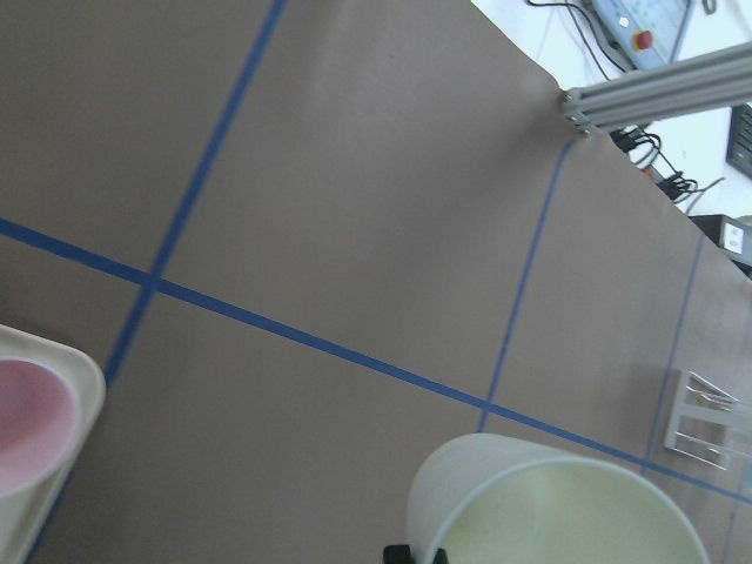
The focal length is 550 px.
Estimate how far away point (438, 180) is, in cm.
57.2
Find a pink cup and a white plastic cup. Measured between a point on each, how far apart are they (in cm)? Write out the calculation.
Pink cup: at (40, 411), depth ~ 34.1 cm
White plastic cup: at (518, 488), depth ~ 22.9 cm
Offset in the image plane ~ 27.0 cm
Depth offset = 34.1 - 22.9 = 11.2 cm
Distance = sqrt(offset in the image plane**2 + depth offset**2) = sqrt(27.0**2 + 11.2**2) = 29.2 cm
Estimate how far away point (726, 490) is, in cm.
104.3
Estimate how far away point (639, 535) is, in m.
0.214
